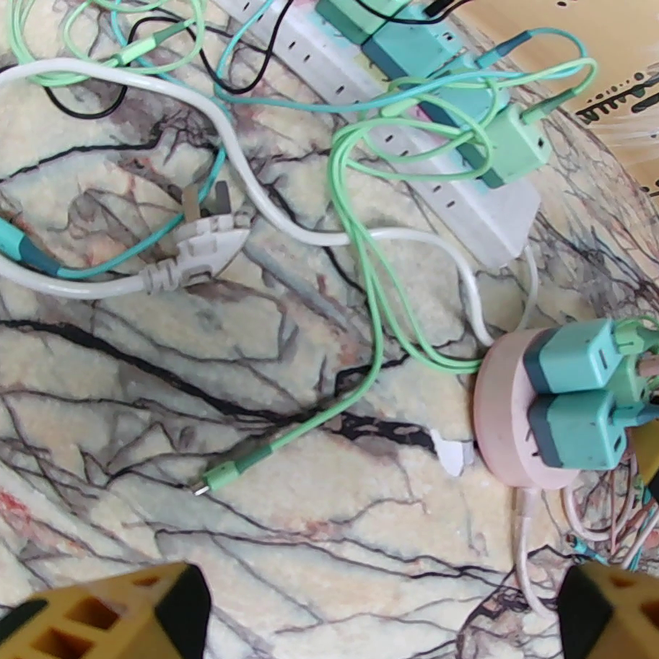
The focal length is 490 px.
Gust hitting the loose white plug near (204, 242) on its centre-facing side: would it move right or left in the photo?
Left.

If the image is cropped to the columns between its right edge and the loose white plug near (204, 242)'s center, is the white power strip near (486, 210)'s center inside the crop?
Yes.

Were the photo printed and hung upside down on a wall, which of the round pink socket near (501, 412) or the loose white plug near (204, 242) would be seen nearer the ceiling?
The round pink socket.

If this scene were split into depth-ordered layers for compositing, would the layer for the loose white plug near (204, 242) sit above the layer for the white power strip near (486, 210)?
Yes.

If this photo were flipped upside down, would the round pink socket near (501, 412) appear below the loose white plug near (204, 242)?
No.

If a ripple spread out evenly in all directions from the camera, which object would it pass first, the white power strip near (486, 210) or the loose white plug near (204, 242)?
The loose white plug.

